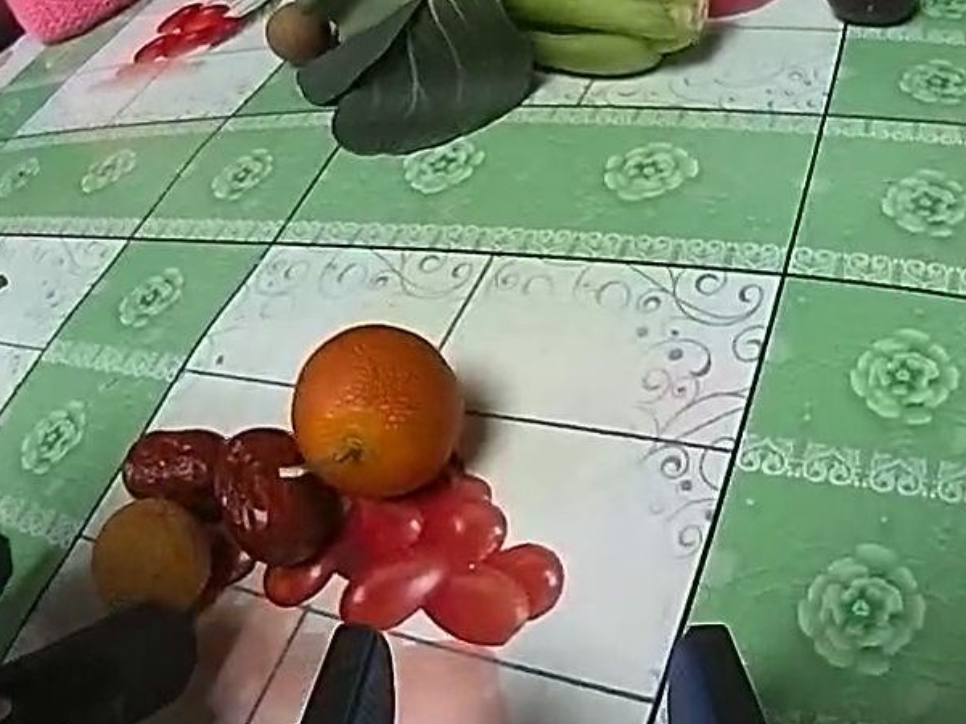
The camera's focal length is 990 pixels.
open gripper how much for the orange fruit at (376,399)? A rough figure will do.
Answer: Best guess: 3 centimetres.
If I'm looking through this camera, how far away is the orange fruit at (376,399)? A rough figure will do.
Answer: Its depth is about 17 centimetres.
